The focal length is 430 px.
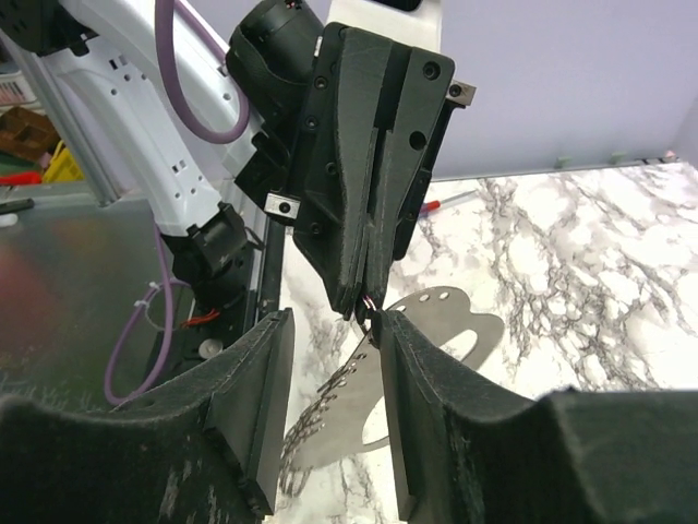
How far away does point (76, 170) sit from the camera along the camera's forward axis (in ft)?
6.711

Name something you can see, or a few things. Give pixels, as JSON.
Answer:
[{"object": "thin silvery wire keyring", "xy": [368, 313]}]

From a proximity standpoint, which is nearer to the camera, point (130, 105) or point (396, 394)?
point (396, 394)

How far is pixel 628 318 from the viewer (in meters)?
0.523

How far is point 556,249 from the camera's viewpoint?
0.615 meters

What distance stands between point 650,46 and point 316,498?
80.5 centimetres

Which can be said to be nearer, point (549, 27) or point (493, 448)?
point (493, 448)

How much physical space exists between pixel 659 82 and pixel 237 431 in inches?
35.18

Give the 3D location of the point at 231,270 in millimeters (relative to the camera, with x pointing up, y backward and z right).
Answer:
(-6, -540, -152)

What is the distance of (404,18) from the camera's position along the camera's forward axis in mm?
200

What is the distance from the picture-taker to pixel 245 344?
10.7cm

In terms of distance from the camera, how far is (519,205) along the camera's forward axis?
0.689 m

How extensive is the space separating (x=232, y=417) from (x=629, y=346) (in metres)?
0.548

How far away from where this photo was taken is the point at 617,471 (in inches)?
1.14

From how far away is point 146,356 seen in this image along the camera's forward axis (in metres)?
0.529

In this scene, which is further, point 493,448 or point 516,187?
point 516,187

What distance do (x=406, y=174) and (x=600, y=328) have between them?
0.456 metres

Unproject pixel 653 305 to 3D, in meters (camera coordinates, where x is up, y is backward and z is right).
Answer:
(-0.051, -0.535, 0.382)
